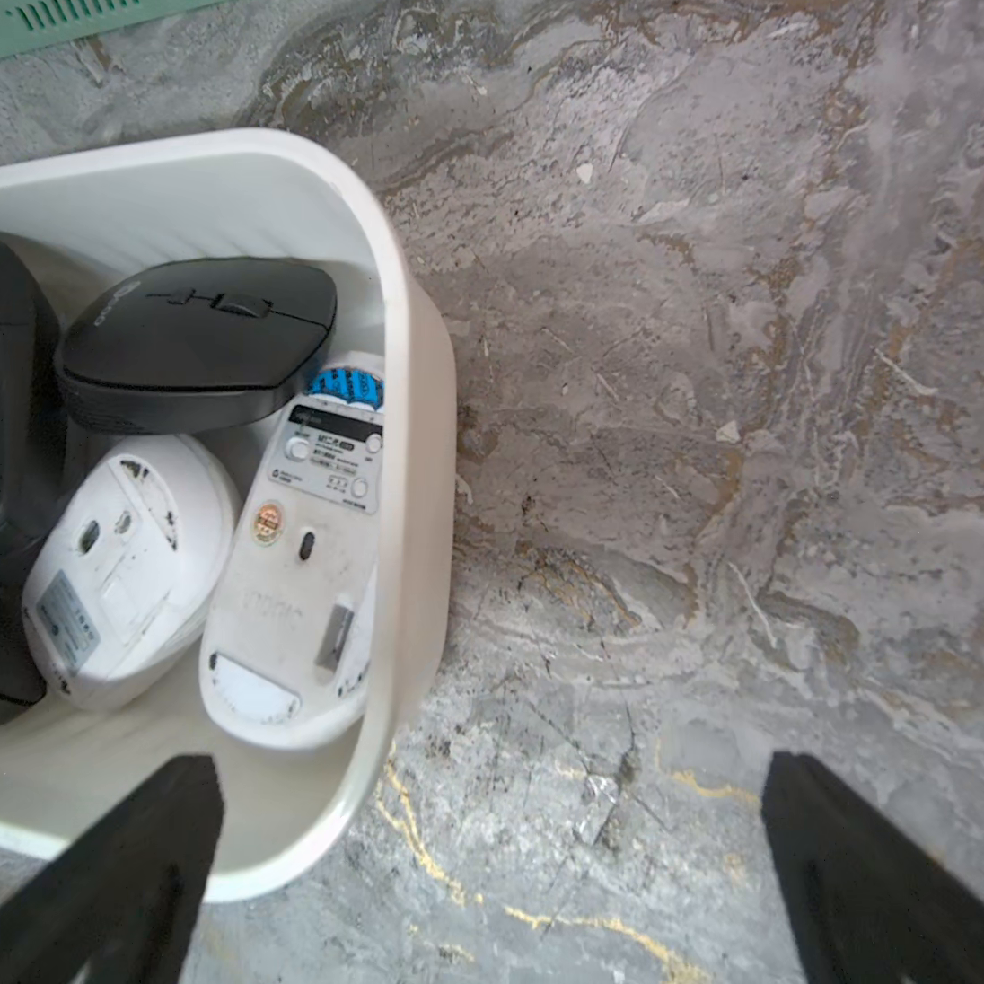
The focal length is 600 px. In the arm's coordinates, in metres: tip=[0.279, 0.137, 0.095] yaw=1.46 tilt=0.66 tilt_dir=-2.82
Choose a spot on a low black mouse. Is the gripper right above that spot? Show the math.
Low black mouse: at (198, 343)
Spot straight below the gripper: (590, 665)
Error right in the picture ≈ -0.100 m
Error up in the picture ≈ 0.084 m
Picture right, in the arm's axes = (cos(yaw), sin(yaw)) = (cos(1.46), sin(1.46)) = (0.111, 0.994)
Picture up, in the arm's axes = (-sin(yaw), cos(yaw)) = (-0.994, 0.111)
Move = error right * picture right + error up * picture up = -0.100 * (0.111, 0.994) + 0.084 * (-0.994, 0.111) = (-0.095, -0.090) m
Target = tip + move = (0.279, 0.137) + (-0.095, -0.090) = (0.184, 0.047) m
Length of the move = sqrt((-0.095)^2 + (-0.090)^2) = 0.131 m
Lined up (within 0.02 m)? 0.131 >= 0.02, so no
